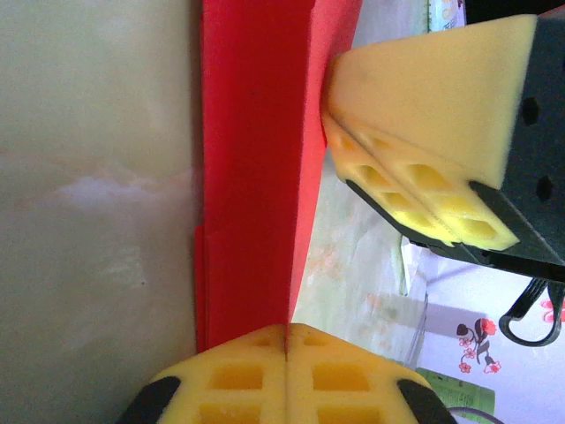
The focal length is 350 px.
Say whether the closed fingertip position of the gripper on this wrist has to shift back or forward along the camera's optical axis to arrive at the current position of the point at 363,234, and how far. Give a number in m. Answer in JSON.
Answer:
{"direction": "forward", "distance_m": 0.098}

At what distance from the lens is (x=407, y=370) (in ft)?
0.220

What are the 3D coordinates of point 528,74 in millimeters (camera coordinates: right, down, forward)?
(48, -27, 68)

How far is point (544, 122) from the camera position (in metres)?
0.071

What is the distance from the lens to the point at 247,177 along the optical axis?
2.79 inches

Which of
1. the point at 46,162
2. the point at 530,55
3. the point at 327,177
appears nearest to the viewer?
the point at 46,162

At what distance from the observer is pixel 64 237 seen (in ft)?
0.164

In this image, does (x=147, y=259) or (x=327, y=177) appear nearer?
(x=147, y=259)

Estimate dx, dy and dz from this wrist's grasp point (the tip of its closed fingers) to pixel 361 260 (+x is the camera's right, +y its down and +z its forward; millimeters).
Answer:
(43, -3, 101)

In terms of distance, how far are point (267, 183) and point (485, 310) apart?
0.663 meters

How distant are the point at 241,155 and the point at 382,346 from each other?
0.266 metres

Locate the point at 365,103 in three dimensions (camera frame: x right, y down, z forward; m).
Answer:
(0.018, -0.023, 0.074)

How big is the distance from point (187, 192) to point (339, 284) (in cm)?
11.2

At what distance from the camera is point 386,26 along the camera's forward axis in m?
0.188

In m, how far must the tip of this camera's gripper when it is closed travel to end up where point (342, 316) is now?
0.088

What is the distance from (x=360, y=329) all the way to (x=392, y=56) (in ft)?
0.578

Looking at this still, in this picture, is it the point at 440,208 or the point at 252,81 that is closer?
the point at 252,81

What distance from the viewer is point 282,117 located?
66mm

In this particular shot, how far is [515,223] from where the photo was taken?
0.075m

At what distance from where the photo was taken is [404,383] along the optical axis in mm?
62

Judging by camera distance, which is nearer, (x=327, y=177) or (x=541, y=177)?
(x=541, y=177)

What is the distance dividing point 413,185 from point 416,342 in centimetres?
53.7

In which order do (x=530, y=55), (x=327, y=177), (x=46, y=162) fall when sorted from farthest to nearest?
(x=327, y=177) → (x=530, y=55) → (x=46, y=162)

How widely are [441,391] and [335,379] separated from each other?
0.547 meters

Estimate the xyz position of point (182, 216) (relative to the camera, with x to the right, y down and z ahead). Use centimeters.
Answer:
(-2.0, 0.1, 7.0)

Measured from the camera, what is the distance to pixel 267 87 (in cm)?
6.4

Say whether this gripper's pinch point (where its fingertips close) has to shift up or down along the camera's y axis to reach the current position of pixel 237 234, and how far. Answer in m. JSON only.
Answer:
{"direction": "up", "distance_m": 0.025}
